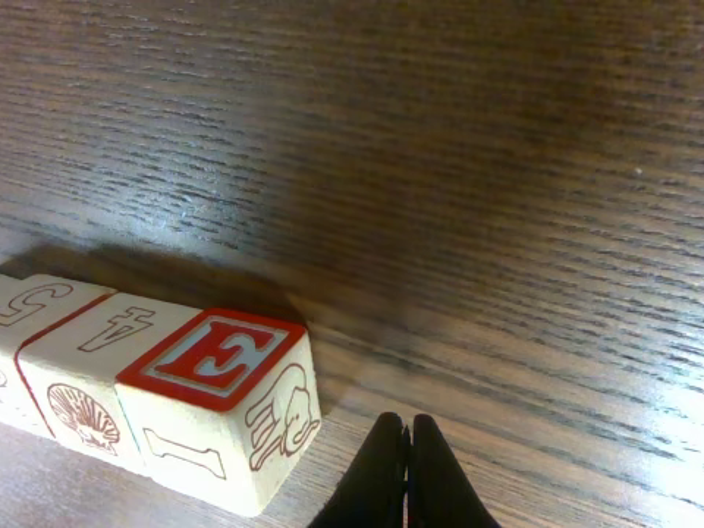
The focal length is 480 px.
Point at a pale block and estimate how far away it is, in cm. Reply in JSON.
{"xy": [217, 390], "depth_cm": 9.4}
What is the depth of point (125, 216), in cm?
12.0
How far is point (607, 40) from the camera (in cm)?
6.8
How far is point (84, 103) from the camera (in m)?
0.11
